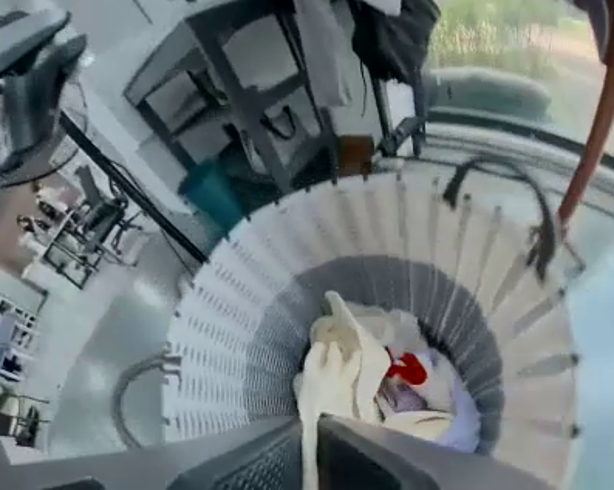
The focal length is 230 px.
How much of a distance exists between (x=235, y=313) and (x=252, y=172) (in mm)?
751

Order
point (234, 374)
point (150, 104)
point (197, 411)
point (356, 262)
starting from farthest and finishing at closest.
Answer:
1. point (150, 104)
2. point (356, 262)
3. point (234, 374)
4. point (197, 411)

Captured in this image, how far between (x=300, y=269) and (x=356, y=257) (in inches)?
3.85

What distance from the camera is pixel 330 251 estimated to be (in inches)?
15.09

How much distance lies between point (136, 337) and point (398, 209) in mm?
1293

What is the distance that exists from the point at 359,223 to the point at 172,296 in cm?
106.0

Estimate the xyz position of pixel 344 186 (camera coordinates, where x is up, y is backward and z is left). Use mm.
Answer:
(77, -302, -47)

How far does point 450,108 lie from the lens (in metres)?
0.937

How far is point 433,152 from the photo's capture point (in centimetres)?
95.7

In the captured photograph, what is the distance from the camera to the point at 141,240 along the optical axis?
222.6cm

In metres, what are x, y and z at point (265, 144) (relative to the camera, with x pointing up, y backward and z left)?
(0.331, -0.755, 0.135)

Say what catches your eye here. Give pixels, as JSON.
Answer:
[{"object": "cream garment", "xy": [337, 359]}]

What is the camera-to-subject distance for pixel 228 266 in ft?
1.067

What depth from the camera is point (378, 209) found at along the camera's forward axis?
1.019ft

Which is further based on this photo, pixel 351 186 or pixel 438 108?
pixel 438 108

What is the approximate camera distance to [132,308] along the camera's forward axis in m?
1.147

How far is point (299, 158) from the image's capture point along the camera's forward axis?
90.7 centimetres

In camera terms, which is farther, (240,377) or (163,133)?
(163,133)
